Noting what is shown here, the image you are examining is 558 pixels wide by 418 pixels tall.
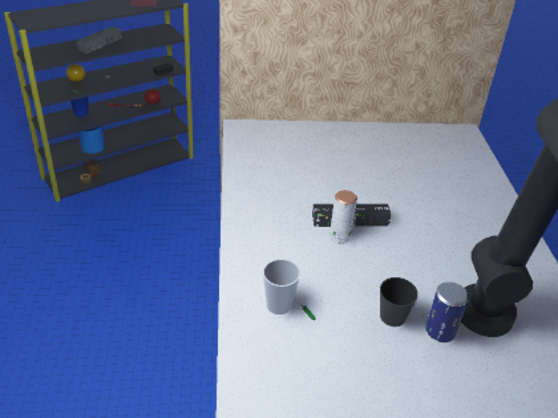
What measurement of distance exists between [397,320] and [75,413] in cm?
101.9

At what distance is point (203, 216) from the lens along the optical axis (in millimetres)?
2450

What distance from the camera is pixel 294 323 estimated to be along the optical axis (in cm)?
129.9

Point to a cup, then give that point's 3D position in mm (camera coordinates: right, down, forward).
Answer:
(280, 275), at (5, 142, 1321)

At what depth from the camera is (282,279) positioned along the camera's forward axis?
132.6cm

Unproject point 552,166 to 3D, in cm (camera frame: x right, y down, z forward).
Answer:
(48.5, -7.4, 104.0)

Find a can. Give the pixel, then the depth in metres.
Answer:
[343,216], 1.427 metres

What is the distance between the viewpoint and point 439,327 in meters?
1.245

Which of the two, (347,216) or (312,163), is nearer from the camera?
(347,216)

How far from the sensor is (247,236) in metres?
1.494

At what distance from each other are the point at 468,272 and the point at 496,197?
33.6 centimetres

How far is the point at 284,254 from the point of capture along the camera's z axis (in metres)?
1.455

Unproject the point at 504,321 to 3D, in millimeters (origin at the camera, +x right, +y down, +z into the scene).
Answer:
(481, 242, 1277)

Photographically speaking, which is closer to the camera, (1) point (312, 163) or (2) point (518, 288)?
(2) point (518, 288)

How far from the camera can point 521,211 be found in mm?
1119

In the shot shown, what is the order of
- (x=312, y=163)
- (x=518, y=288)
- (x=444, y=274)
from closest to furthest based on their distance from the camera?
(x=518, y=288) → (x=444, y=274) → (x=312, y=163)

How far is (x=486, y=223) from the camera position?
5.168 ft

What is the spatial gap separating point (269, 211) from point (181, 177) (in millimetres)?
1146

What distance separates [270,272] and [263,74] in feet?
2.400
